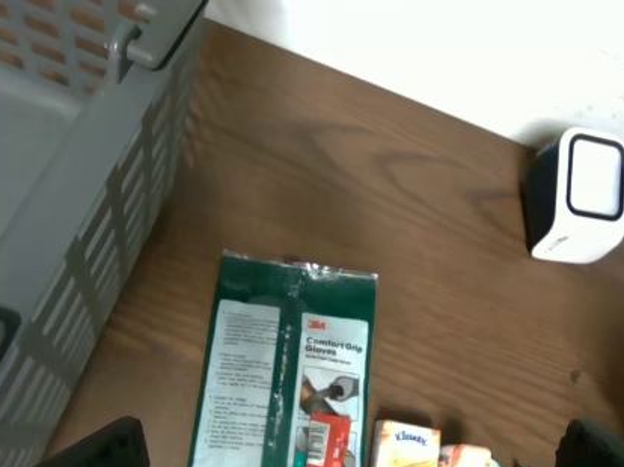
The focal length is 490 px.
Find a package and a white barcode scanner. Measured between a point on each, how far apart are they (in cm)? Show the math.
Package: at (293, 311), depth ≈ 42.4 cm
White barcode scanner: at (578, 175), depth ≈ 49.1 cm
Offset across the image ≈ 30.8 cm
Depth offset = 49.1 - 42.4 = 6.7 cm
Distance = √(offset across the image² + depth offset²) = √(30.8² + 6.7²) = 31.5 cm
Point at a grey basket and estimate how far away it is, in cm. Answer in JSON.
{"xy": [24, 91], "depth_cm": 40.9}
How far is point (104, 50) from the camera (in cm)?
36.4
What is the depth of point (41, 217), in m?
0.183
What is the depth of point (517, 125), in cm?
57.0
